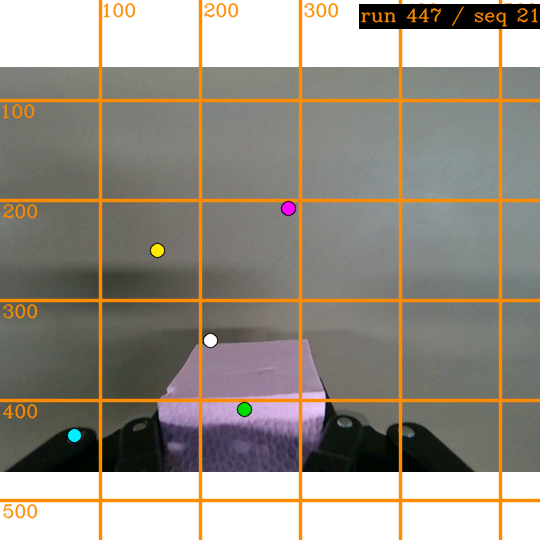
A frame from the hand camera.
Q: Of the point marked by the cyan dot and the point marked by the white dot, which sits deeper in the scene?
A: point marked by the white dot
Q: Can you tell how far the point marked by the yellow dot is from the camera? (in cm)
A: 24.0
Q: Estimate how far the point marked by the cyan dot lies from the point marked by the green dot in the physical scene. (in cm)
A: 5.5
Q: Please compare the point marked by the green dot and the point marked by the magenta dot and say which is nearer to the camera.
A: point marked by the green dot
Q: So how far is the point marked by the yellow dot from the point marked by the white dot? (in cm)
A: 7.8
